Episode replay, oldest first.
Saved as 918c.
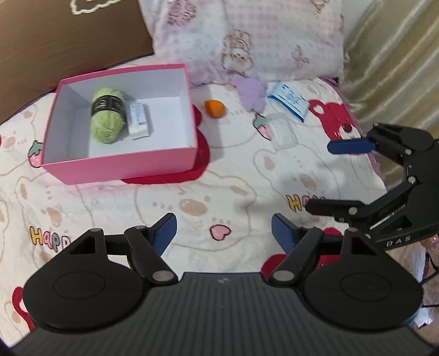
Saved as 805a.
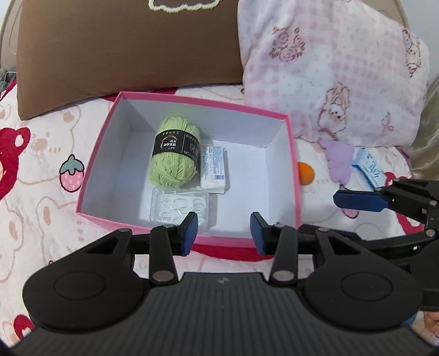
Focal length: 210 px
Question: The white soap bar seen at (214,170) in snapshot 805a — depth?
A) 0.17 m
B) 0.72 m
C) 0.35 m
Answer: C)

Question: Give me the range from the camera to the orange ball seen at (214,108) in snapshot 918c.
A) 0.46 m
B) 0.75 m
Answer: A)

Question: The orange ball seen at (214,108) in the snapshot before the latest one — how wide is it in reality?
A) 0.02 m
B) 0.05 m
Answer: B)

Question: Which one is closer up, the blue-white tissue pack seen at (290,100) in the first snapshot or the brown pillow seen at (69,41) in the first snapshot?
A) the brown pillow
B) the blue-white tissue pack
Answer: A)

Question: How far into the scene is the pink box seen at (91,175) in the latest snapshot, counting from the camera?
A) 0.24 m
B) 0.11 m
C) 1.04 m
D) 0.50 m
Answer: A)

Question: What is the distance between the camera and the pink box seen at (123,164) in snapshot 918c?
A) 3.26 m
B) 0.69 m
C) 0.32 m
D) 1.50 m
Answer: C)

